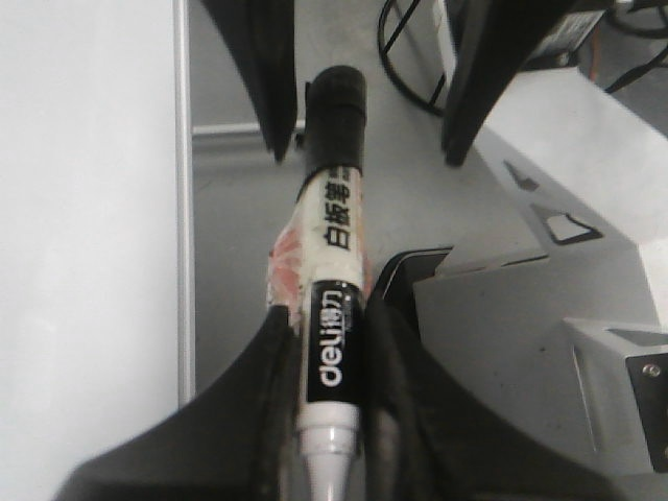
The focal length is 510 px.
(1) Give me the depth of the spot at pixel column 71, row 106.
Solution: 0.370 metres
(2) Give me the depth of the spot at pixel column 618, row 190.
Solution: 0.452 metres
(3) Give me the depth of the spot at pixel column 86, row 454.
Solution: 0.326 metres
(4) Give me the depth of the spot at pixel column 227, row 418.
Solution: 0.072 metres
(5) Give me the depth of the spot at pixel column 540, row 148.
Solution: 0.430 metres
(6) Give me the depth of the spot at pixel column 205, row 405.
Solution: 0.077 metres
